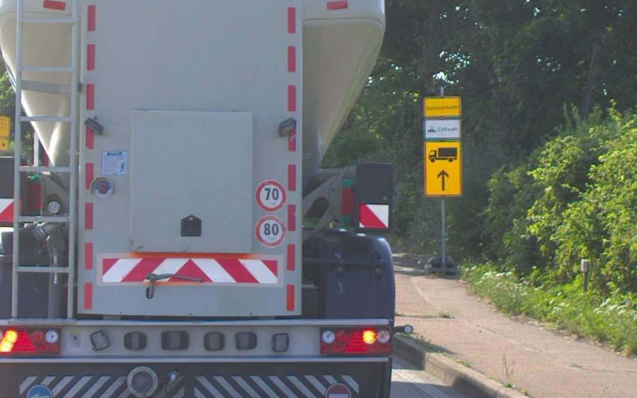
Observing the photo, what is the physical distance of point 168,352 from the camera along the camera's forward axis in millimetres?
11963

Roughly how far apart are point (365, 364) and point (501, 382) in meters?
3.12

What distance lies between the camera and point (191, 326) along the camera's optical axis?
46.1ft

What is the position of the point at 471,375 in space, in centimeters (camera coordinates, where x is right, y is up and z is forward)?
(119, -136, 1584)

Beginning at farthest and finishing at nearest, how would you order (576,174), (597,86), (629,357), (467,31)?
(467,31) > (597,86) > (576,174) > (629,357)

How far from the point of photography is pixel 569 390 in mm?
14411

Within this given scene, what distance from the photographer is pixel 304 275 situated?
12.1 meters

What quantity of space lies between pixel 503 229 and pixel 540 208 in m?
5.44

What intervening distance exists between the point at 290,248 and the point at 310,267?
0.17 metres

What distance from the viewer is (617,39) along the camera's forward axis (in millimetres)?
32919

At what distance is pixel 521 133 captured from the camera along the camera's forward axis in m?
36.2

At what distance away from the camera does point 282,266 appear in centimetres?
1206

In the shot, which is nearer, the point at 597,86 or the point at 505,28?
the point at 597,86

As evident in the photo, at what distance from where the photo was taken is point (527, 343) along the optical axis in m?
19.0

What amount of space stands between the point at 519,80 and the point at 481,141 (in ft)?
7.49

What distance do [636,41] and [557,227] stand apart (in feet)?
36.6

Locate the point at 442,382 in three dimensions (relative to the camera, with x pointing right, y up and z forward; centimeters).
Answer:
(100, -146, 1630)

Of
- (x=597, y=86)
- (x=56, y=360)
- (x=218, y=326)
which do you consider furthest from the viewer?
(x=597, y=86)

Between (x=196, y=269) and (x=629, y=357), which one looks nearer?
(x=196, y=269)

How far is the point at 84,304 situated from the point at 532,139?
25096 mm

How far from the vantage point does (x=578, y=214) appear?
85.6 ft

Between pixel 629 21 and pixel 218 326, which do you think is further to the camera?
pixel 629 21

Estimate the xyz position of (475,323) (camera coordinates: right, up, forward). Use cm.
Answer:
(168, -132, 2169)
